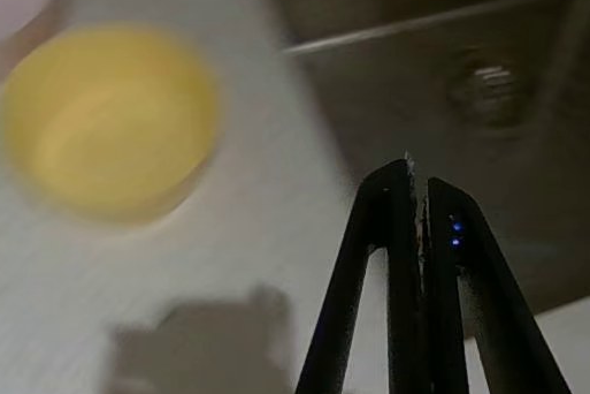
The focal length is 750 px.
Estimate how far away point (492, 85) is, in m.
0.766
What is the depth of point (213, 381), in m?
0.389
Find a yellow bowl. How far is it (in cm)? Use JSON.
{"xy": [108, 107], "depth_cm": 47.4}
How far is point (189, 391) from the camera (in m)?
0.385
